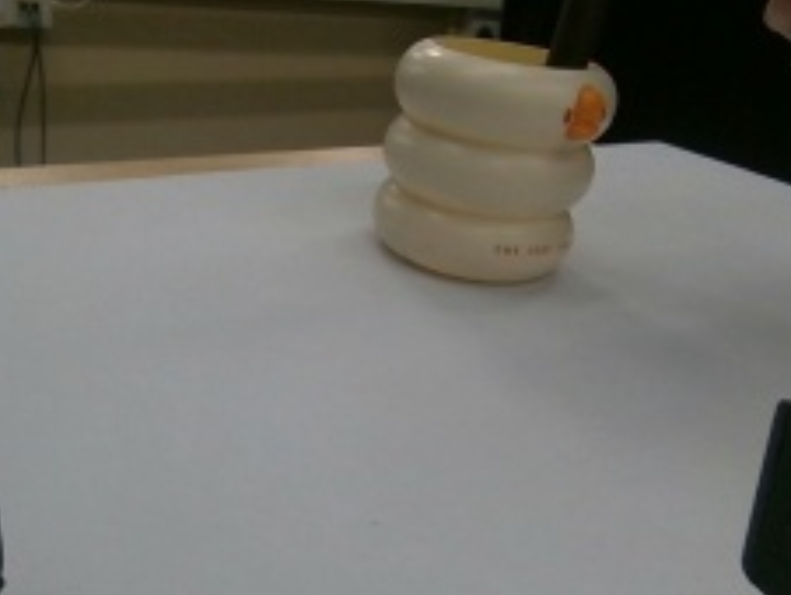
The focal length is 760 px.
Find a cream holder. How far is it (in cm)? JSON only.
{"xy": [488, 159], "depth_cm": 34.0}
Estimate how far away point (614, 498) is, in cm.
24.0
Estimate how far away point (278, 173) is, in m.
0.497
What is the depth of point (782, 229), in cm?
50.7
